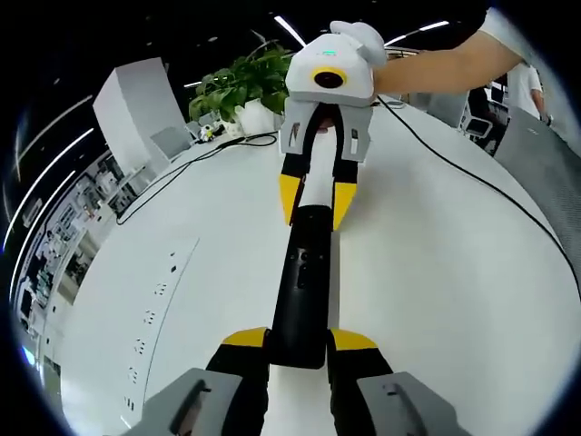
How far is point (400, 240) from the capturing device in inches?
7.03

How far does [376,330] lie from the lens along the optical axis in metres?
0.13

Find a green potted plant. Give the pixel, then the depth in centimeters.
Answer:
(241, 82), 39.5 centimeters

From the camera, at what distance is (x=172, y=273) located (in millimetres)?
225

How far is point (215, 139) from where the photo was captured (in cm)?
79.9

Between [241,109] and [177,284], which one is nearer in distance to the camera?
[177,284]

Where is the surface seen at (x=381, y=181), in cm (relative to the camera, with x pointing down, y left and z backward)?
(-7.4, -11.7, -25.3)

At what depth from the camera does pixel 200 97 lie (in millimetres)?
427

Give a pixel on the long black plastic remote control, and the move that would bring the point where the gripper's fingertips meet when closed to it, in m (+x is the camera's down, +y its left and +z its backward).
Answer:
(304, 282), offset (-0.015, -0.005, -0.010)

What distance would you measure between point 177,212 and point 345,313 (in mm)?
384

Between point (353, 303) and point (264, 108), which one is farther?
point (264, 108)

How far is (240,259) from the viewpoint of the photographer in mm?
214

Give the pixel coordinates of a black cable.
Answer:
[182,168]

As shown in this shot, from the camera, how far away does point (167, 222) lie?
33.7cm

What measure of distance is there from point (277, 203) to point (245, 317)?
6.45 inches

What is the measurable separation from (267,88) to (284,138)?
0.41m

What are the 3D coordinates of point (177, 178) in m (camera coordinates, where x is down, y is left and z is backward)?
(-0.185, 0.422, -0.541)

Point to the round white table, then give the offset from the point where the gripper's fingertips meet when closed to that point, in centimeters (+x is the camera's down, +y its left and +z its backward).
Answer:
(454, 272), offset (-1.2, -14.7, -1.1)

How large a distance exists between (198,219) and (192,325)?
19.6 cm

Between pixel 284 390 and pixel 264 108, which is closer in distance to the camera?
pixel 284 390

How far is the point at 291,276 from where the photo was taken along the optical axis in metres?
0.14
